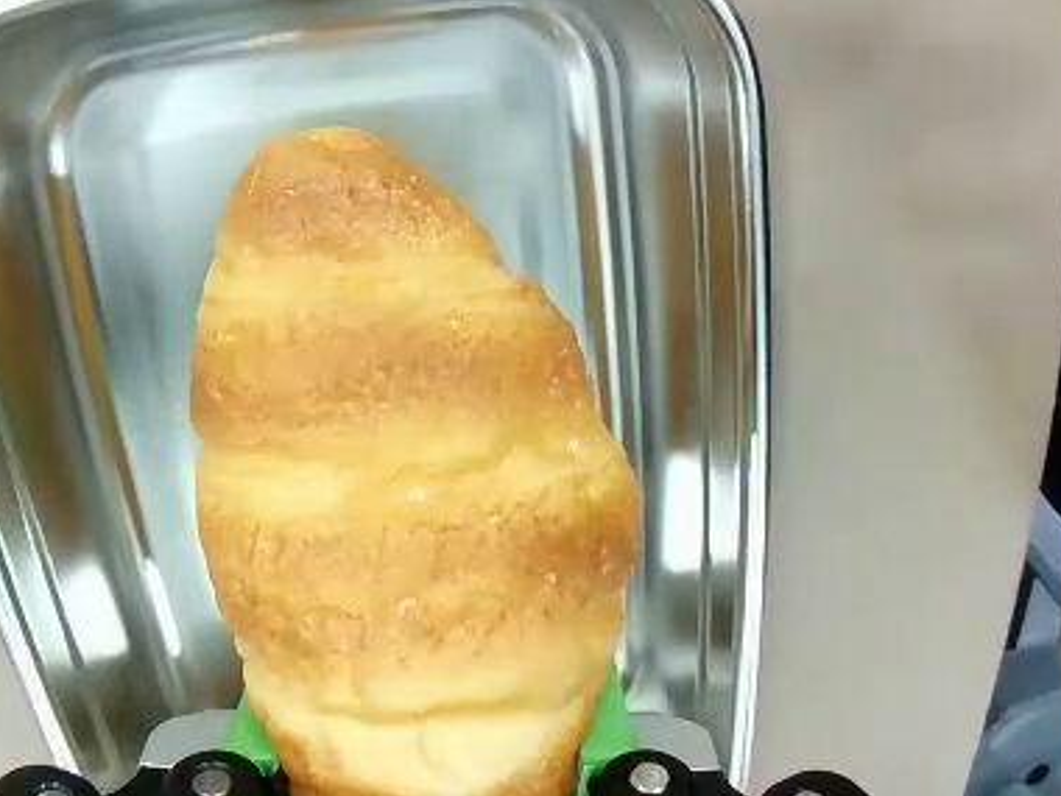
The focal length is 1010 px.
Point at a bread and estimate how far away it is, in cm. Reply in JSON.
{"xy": [417, 490], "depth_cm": 10.1}
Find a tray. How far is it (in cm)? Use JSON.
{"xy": [554, 60], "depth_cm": 17.7}
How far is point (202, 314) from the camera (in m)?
0.112
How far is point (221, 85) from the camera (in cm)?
17.7
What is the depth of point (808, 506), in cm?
22.5
